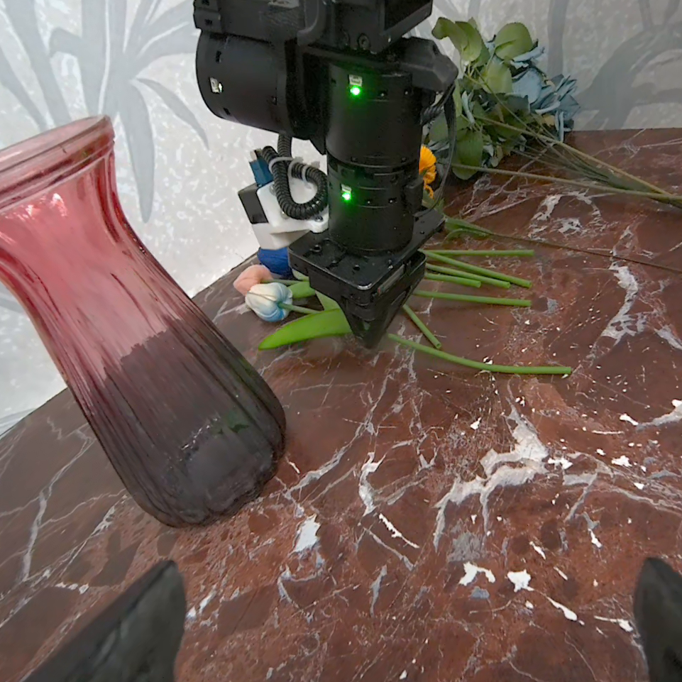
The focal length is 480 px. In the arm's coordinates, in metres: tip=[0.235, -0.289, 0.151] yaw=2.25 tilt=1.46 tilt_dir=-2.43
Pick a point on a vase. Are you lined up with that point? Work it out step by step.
Vase: pixel (182, 409)
Going straight down, the gripper lands: below the image
Offset right in the image ~ -0.151 m
Offset up in the image ~ 0.154 m
Image right, in the arm's axes = (cos(yaw), sin(yaw)) = (cos(2.25), sin(2.25)) = (-0.628, 0.778)
Image up, in the arm's axes = (-sin(yaw), cos(yaw)) = (-0.778, -0.628)
Move = offset right * image right + offset up * image up = -0.151 * (-0.628, 0.778) + 0.154 * (-0.778, -0.628) = (-0.025, -0.214) m
Goal = tip + move = (0.235, -0.289) + (-0.025, -0.214) = (0.210, -0.503) m
Distance to move = sqrt((-0.025)**2 + (-0.214)**2) = 0.215 m
Lined up (within 0.02 m)? 0.215 >= 0.02, so no
